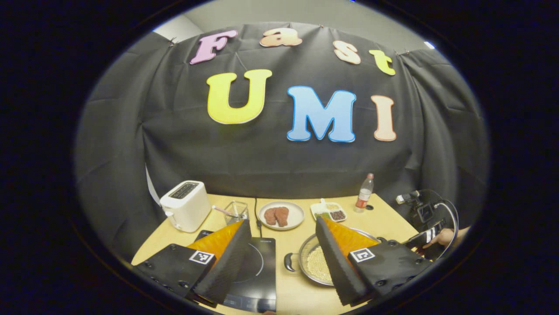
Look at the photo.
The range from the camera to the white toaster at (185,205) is 41.0 cm.
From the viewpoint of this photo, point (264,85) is 60.2 cm away.
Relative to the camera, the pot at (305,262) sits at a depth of 31.0 cm.
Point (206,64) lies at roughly 55.8 cm from the camera.
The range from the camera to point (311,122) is 64.9 cm.
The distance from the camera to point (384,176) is 73.0 cm.
